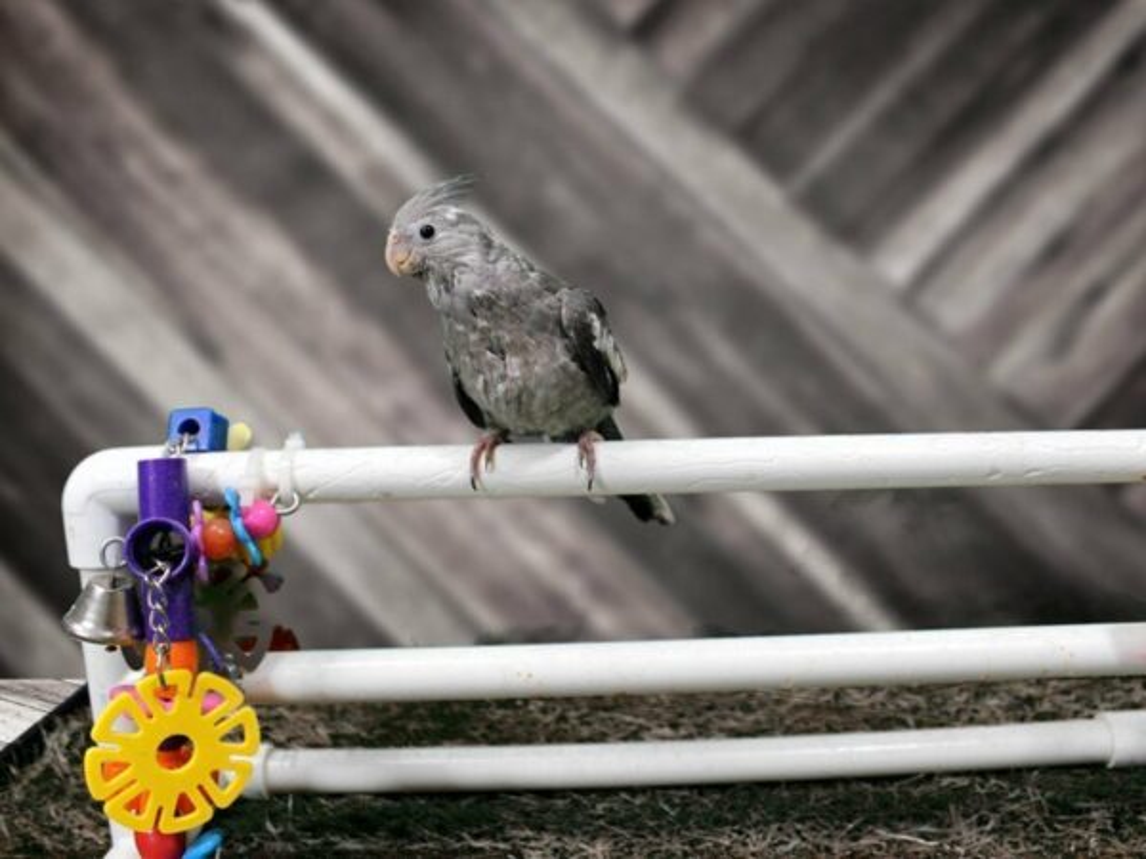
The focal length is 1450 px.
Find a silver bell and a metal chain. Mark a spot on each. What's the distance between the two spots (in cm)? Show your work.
Silver bell: at (106, 613), depth ≈ 60.5 cm
Metal chain: at (159, 615), depth ≈ 60.4 cm
Gap across the image ≈ 2.2 cm
Depth gap = 60.5 − 60.4 = 0.1 cm
Distance = √(gap across the image² + depth gap²) = √(2.2² + 0.1²) = 2.2 cm
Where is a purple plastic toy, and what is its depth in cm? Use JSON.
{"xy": [165, 541], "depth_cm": 61.5}
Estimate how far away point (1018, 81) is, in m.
0.905
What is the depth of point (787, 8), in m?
0.904
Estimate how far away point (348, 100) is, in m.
0.910
